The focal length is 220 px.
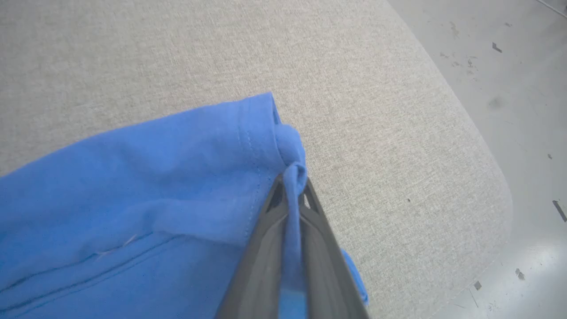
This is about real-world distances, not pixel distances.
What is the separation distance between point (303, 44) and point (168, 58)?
111 mm

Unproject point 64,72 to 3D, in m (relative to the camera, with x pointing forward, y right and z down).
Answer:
(0.138, -0.144, -0.058)

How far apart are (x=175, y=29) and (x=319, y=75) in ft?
0.393

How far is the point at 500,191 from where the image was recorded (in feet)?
0.629

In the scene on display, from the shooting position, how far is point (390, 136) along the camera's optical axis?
0.181 metres

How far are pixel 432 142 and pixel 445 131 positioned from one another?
0.023m

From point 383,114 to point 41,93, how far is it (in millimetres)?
246

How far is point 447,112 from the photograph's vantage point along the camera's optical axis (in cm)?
20.5

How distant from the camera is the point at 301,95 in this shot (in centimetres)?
17.3

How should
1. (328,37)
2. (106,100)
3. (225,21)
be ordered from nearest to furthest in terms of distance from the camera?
(106,100), (225,21), (328,37)

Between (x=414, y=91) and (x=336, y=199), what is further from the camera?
(x=414, y=91)

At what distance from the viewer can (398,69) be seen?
0.686 feet

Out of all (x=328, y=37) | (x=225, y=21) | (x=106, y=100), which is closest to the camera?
(x=106, y=100)

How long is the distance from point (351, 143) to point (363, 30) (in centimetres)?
13.2

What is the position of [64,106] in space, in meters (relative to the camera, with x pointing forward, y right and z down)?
(0.131, -0.136, -0.033)

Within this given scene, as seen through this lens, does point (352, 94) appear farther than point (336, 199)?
Yes

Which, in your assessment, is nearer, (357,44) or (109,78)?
(109,78)

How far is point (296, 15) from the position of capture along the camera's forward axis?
0.669 ft

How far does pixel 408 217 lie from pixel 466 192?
0.068 m

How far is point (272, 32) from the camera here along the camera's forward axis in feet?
0.618

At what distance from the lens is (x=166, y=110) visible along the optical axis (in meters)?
0.142

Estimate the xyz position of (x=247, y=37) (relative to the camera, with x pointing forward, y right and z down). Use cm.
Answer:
(17.9, -2.9, -10.1)

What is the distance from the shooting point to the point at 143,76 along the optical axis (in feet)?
0.482
